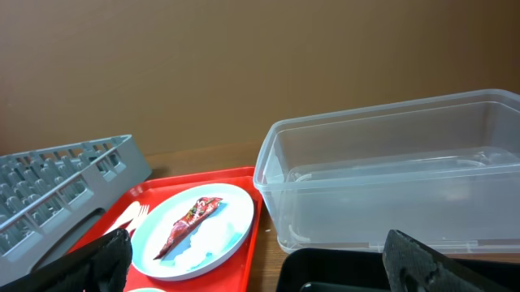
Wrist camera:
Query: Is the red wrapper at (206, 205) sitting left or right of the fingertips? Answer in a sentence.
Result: For the red wrapper at (206, 205), it's left.
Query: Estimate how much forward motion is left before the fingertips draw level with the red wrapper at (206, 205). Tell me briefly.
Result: 10.8 inches more.
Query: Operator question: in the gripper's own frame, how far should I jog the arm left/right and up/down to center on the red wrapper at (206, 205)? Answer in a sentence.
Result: Go 3.3 inches to the left and 7.6 inches down.
